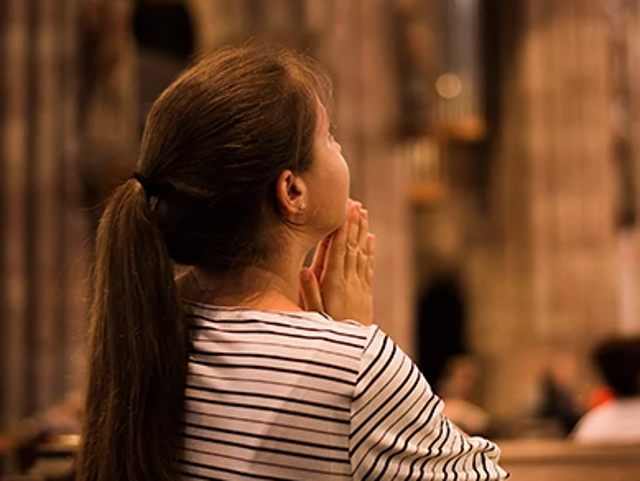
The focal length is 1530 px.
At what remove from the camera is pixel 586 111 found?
17.1 meters

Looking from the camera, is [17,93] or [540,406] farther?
[540,406]

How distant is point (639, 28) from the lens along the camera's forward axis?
1922 centimetres

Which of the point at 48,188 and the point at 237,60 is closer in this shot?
the point at 237,60

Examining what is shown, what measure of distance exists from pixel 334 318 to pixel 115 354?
1.15ft

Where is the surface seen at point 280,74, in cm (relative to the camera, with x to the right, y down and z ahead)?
(-5, -22, 207)

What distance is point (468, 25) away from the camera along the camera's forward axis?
52.9 feet

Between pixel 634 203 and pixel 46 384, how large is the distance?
995 centimetres

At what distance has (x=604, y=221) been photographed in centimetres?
1693

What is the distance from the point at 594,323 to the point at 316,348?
15236 millimetres

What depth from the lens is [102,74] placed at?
10.8 meters

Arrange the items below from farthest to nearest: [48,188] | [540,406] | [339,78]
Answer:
[540,406], [339,78], [48,188]

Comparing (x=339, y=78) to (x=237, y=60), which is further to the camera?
(x=339, y=78)

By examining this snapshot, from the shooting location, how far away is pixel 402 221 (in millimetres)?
13854

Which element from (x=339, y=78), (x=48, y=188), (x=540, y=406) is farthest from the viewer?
(x=540, y=406)

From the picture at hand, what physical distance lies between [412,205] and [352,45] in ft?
15.1

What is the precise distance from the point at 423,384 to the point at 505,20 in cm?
1598

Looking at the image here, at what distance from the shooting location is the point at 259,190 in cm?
206

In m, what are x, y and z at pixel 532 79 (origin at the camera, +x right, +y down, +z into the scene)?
(2.40, -1.82, 17.22)

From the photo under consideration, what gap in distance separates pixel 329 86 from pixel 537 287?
1490 centimetres

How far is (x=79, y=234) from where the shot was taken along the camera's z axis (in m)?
10.6

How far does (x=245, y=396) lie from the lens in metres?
1.95

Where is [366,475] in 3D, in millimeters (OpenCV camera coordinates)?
(57, 290, 1896)
